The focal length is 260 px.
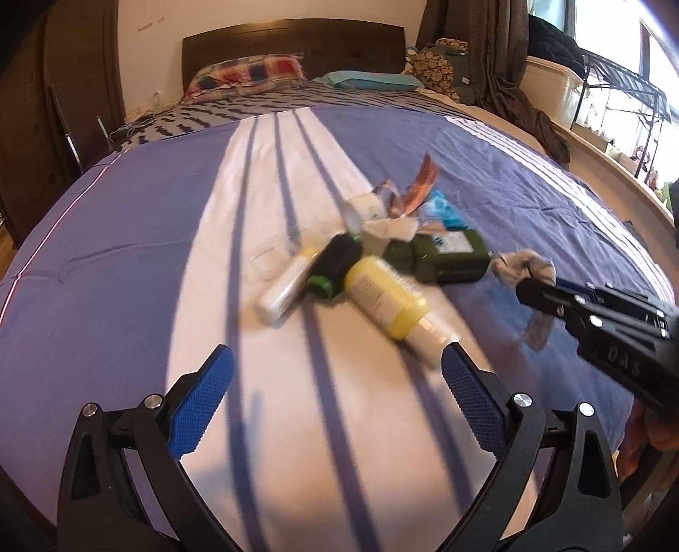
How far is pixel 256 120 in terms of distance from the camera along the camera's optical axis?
22.92 inches

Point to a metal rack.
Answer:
[620, 94]

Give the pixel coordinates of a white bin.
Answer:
(556, 85)

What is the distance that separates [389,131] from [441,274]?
425 mm

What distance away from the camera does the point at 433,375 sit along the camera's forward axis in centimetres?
13.9

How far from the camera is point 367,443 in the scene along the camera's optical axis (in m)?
0.113

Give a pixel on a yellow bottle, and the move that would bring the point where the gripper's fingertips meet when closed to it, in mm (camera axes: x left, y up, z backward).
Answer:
(388, 299), offset (-29, 19, -24)

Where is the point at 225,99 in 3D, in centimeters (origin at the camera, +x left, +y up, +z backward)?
(58.1, 87.8, -100.9)

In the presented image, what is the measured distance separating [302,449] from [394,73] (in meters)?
1.981

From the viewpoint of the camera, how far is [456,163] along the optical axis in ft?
1.288

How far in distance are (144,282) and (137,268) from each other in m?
0.029

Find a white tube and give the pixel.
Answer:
[284, 289]

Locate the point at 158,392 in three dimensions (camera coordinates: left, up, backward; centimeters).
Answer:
(11.6, -7.5, -12.4)

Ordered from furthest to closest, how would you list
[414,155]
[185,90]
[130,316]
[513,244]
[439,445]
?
[185,90] > [414,155] > [513,244] > [130,316] > [439,445]

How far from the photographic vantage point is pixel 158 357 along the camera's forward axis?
141 mm

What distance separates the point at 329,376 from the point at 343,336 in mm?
29

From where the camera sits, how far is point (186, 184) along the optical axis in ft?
1.055

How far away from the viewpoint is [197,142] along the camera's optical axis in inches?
18.90

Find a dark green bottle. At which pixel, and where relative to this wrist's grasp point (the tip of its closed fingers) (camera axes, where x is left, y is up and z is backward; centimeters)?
(446, 255), offset (-7.8, 4.8, -5.1)

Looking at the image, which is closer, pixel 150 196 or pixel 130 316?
pixel 130 316

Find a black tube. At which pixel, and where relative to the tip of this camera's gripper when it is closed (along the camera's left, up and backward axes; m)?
[335,263], offset (0.003, 0.042, -0.046)

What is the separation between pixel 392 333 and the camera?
0.502 ft

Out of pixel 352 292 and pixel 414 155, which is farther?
pixel 414 155
